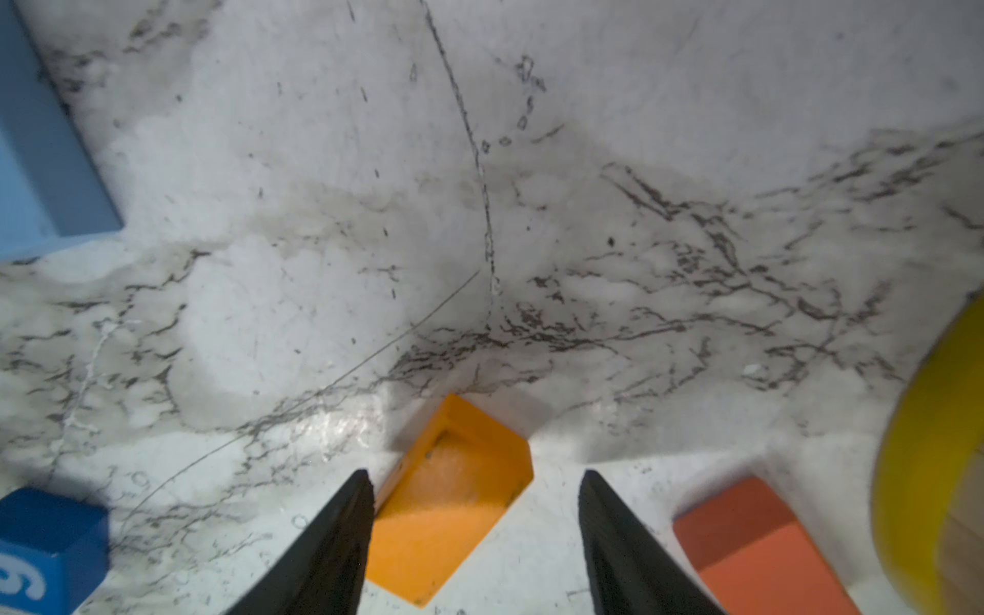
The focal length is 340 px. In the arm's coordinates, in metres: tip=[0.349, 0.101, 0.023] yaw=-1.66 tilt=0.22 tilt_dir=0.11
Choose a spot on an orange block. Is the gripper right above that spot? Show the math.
Orange block: pixel (463, 472)
Going straight down, the gripper lands at: (474, 492)
Error right in the image ≈ -0.003 m
Error up in the image ≈ 0.008 m
Image right, in the arm's axes = (cos(yaw), sin(yaw)) = (cos(-1.66), sin(-1.66)) = (-0.089, -0.996)
Image up, in the arm's axes = (-sin(yaw), cos(yaw)) = (0.996, -0.089)
Move = error right × image right + error up × image up = -0.003 × (-0.089, -0.996) + 0.008 × (0.996, -0.089) = (0.008, 0.002) m
Target = tip + move = (0.349, 0.101) + (0.008, 0.002) = (0.357, 0.103) m
Length of the move = √(0.008² + 0.002²) = 0.008 m
Lined up (within 0.02 m)? 0.008 < 0.02, so yes
